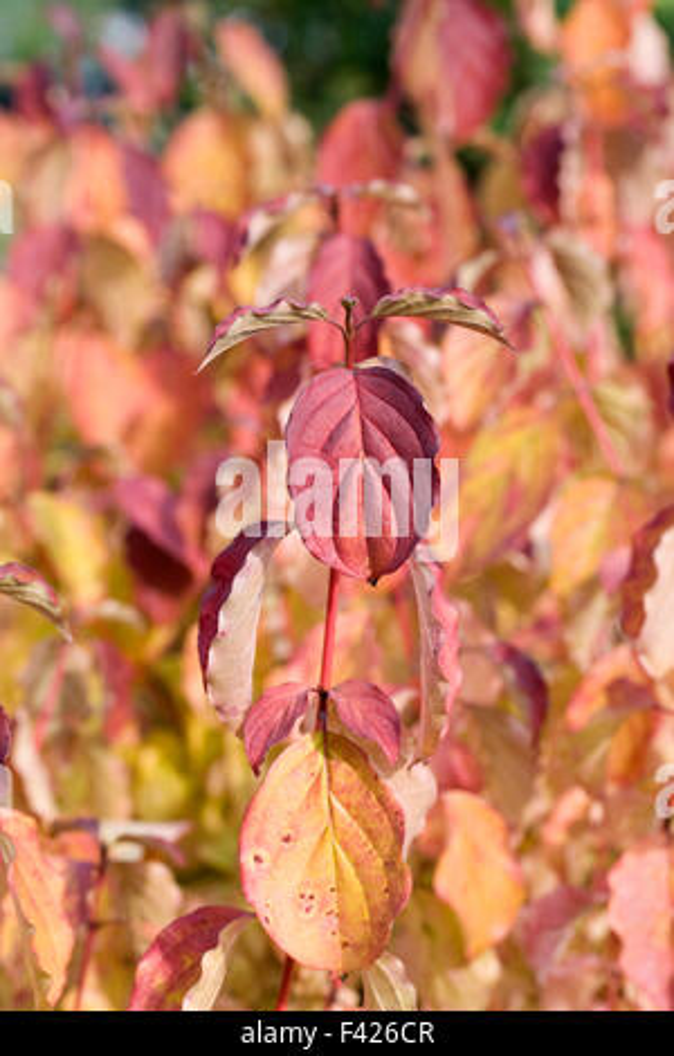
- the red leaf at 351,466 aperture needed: 4 cm.
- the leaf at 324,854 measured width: 4 cm.
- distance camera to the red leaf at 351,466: 55 cm.
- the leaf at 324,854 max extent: 7 cm.
